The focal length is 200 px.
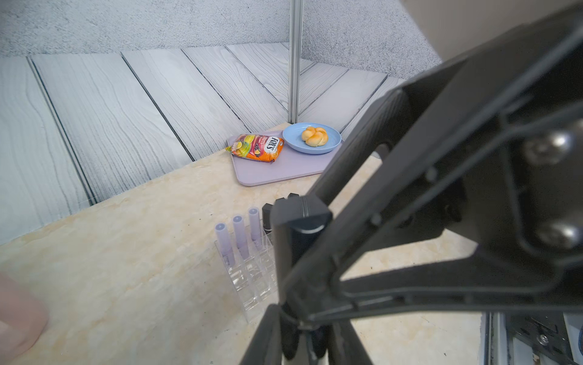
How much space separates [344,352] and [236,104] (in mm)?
705

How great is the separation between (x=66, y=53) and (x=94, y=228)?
29.3 centimetres

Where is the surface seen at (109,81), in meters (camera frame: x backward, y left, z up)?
(-0.408, 0.378, 0.209)

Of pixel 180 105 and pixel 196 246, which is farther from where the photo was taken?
pixel 180 105

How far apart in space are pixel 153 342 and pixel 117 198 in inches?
12.42

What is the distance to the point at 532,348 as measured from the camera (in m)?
0.28

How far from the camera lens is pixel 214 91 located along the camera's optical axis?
585 mm

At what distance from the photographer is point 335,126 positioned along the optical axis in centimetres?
78.9

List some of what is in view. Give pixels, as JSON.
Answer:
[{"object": "black lipstick", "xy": [267, 217]}, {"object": "organizer", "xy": [249, 284]}]

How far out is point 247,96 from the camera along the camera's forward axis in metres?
0.68

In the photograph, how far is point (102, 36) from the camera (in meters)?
0.40

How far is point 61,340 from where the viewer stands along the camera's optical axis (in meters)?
0.25

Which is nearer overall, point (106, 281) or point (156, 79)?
point (106, 281)

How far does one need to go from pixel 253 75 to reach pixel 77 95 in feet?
1.46

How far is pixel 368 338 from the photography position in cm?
28.0

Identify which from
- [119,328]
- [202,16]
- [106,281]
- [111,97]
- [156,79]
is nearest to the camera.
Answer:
[119,328]

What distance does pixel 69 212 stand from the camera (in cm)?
40.1

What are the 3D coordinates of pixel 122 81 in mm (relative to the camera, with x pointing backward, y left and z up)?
(-424, 366, 218)
